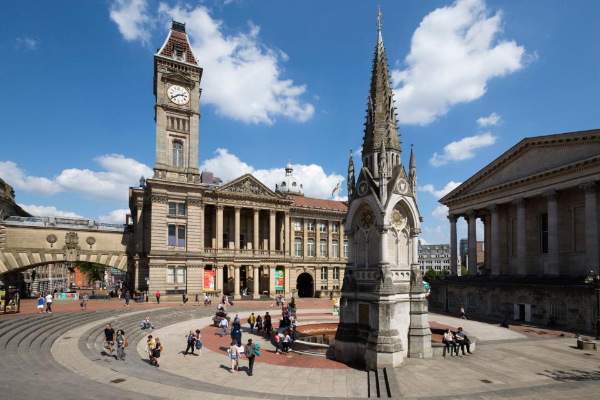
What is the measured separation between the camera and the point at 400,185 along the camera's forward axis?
69.9ft

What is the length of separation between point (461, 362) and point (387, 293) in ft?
18.6

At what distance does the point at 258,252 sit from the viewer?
188 ft

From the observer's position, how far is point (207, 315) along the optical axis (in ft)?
125

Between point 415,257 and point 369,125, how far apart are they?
8268mm

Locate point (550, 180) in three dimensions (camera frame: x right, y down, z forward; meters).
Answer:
(26.84, -2.04, 40.84)

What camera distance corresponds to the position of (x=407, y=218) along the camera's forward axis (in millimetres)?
22000

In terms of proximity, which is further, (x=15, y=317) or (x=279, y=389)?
(x=15, y=317)

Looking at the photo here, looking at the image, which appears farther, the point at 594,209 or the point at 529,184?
the point at 529,184

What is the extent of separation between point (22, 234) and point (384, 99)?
148 ft

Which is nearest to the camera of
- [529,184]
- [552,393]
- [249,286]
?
[552,393]

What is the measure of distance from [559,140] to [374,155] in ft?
95.8

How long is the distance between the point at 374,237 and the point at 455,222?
40.7 m

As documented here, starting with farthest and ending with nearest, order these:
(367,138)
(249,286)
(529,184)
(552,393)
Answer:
(249,286), (529,184), (367,138), (552,393)

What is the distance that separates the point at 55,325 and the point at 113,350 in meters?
8.26

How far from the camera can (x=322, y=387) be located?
1672 centimetres

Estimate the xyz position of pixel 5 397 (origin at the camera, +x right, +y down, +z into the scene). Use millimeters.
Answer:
(-10207, 6851, 13195)

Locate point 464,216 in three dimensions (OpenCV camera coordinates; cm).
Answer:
(2430, 245, 5644)

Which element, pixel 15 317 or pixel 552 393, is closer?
pixel 552 393

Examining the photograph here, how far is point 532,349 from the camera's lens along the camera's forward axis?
24.5 meters

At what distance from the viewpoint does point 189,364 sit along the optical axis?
20.3 m

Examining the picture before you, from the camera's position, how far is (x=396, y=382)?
1656 centimetres

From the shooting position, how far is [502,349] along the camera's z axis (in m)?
24.2
